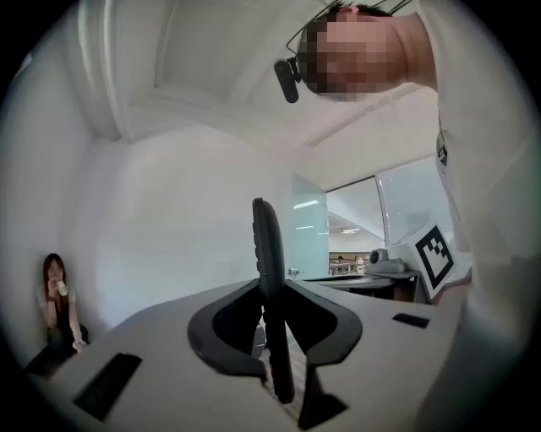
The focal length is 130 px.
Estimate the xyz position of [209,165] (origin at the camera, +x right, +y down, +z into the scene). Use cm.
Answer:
(-62.3, -51.0, 117.4)

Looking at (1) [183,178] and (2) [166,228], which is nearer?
(2) [166,228]

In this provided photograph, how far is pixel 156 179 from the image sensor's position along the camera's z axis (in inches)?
34.53

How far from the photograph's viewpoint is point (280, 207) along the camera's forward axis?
5.094 ft

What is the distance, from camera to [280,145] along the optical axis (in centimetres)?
205.3

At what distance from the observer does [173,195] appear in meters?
0.948

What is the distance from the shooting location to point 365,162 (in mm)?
1545

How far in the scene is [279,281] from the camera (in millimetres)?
92

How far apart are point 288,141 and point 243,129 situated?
3.382 ft

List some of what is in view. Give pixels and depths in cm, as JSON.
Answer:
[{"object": "black remote control", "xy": [268, 270], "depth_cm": 9.4}]

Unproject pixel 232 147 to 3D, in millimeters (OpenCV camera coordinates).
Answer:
(-446, -815, 1370)

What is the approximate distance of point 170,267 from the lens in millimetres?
834

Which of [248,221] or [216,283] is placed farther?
[248,221]

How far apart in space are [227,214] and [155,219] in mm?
642

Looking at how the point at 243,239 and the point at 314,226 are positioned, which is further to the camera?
the point at 314,226

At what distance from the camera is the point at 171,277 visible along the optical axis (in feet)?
2.689

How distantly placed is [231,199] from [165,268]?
85.9 centimetres

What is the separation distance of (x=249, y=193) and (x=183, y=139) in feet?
3.067
